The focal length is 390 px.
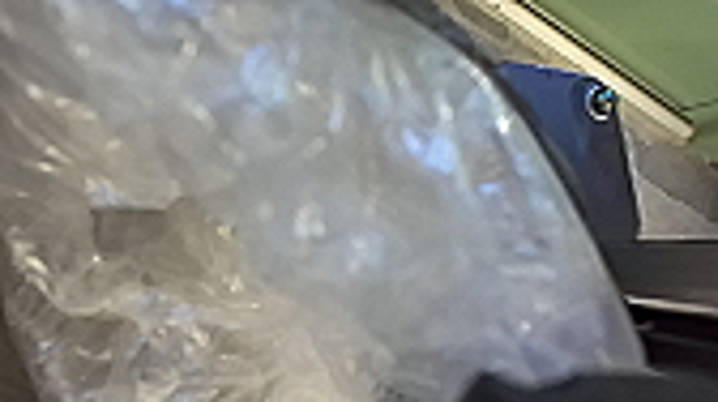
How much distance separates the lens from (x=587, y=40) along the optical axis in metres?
1.007

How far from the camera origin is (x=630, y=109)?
1.034 metres

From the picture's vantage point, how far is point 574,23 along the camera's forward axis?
996 mm

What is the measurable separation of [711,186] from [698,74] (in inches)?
12.87

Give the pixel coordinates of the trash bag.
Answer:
(322, 203)

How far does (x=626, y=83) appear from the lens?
103.2 cm

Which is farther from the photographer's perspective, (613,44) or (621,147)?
(613,44)

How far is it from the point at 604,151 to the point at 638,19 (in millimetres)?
723

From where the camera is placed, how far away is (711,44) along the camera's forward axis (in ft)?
3.547

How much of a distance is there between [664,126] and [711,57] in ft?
0.795

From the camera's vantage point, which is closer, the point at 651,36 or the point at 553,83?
the point at 553,83

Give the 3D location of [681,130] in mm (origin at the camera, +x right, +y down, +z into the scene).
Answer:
(912, -200, 1093)

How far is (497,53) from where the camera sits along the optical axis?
92.1 centimetres

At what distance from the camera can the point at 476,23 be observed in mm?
906

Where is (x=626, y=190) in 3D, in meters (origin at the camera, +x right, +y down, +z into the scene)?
(0.419, -0.017, 0.607)

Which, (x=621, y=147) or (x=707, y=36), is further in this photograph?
(x=707, y=36)

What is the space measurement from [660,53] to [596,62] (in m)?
0.227

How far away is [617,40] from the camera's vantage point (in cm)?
103.3
